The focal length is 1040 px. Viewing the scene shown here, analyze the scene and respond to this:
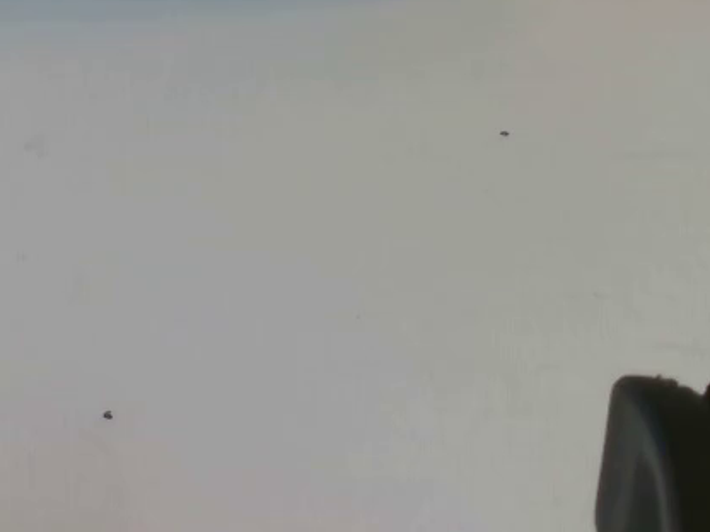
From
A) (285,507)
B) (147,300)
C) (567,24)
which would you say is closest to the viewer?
(285,507)

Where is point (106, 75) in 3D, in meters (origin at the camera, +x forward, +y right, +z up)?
(0.421, -0.102, 0.078)

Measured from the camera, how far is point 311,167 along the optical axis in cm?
36.3

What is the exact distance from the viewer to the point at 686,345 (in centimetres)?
29.0

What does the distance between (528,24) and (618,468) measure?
0.328 m

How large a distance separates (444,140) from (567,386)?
11.7 centimetres

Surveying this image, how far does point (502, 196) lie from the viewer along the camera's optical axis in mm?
342

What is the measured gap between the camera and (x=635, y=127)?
362mm

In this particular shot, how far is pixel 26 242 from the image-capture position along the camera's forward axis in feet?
1.141

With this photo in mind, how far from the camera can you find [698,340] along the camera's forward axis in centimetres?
29.0

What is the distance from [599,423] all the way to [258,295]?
0.108m

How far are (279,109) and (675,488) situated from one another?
31.4 centimetres

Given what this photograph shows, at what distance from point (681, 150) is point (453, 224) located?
0.268 ft

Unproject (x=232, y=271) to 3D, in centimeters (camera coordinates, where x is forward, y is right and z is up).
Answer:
(32.8, -3.9, -0.2)

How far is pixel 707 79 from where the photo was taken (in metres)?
0.378

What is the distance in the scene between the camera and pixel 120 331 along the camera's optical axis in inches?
12.31

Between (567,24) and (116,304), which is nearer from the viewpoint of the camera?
(116,304)

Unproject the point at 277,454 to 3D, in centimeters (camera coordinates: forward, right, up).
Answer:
(27.4, -2.0, -5.0)

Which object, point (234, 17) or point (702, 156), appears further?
point (234, 17)

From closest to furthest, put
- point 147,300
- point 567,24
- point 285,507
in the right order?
point 285,507
point 147,300
point 567,24

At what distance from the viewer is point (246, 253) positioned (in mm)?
334

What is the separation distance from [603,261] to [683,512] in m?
0.232
